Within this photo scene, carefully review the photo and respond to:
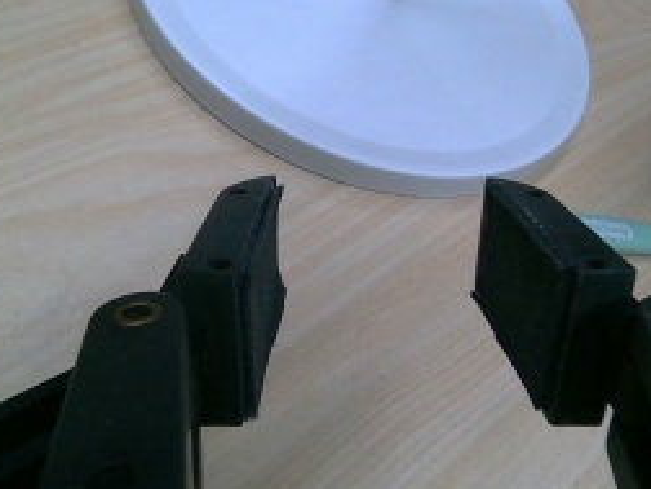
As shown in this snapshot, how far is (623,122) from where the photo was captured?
262 millimetres

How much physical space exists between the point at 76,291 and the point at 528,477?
13.9 centimetres

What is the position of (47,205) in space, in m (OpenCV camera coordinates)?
(-0.080, -0.011, 0.163)

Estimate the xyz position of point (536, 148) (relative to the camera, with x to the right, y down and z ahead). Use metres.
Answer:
(0.083, -0.038, 0.217)

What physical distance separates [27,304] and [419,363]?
0.364 ft

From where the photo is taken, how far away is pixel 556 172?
0.231 m

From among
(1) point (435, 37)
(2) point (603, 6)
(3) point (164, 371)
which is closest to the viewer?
(3) point (164, 371)

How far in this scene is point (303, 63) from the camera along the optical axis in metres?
0.204

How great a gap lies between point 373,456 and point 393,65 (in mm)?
144

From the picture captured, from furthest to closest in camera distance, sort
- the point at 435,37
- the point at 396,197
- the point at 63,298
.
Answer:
the point at 435,37 > the point at 396,197 > the point at 63,298

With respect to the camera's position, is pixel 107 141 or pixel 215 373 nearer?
pixel 215 373

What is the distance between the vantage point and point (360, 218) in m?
0.191

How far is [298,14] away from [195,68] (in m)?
0.053

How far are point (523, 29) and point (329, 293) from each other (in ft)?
0.552

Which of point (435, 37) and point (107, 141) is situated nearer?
point (107, 141)

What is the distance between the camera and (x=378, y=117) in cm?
20.2

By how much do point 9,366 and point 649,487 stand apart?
138 millimetres

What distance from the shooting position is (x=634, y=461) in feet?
0.235

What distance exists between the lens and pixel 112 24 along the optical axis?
0.202m

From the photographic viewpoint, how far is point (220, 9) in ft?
0.675

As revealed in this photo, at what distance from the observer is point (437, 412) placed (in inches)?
6.53

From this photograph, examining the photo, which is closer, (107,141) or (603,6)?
(107,141)

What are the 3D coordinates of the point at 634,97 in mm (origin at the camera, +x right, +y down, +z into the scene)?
(156, -74, 274)
